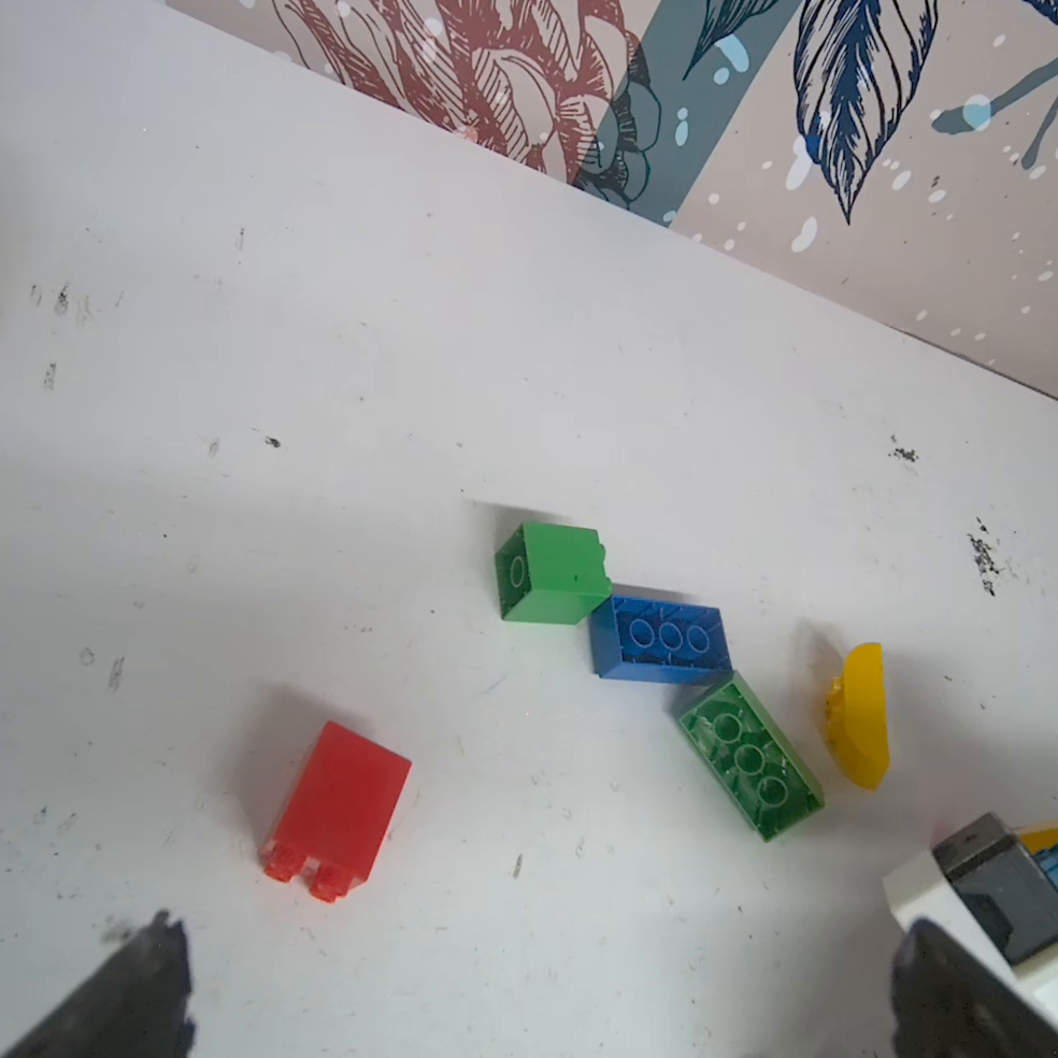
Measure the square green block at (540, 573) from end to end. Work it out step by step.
Physical size ≈ 4.8 cm
Endpoints: (497, 573), (605, 573)
Size in pixels = 605 − 497 = 108 px
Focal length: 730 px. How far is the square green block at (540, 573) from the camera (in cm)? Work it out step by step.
Depth = focal length × physical size / size in pixels = 730 × 4.8 / 108 = 32.4 cm
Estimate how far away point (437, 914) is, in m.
0.257
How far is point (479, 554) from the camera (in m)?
0.334
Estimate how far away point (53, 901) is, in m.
0.212
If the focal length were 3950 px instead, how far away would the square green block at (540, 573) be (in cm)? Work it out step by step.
Depth = focal length × physical size / size in pixels = 3950 × 4.8 / 108 = 175.6 cm
